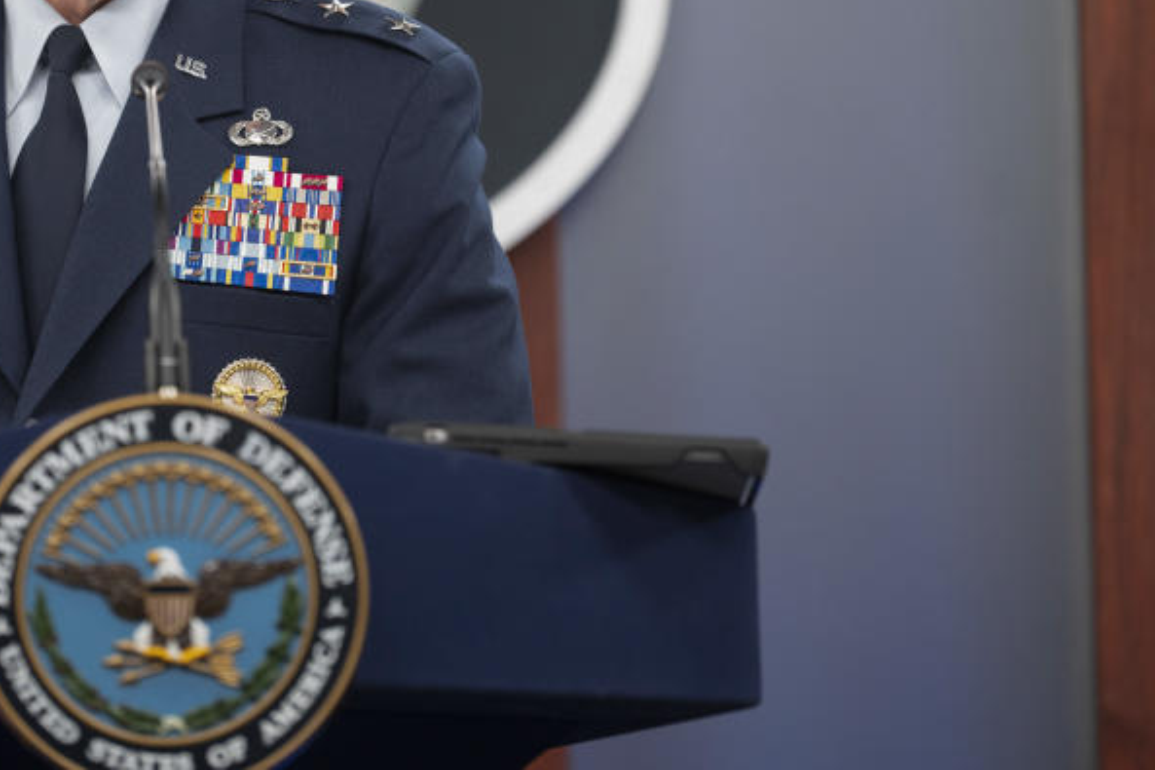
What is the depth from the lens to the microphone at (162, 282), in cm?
537.4
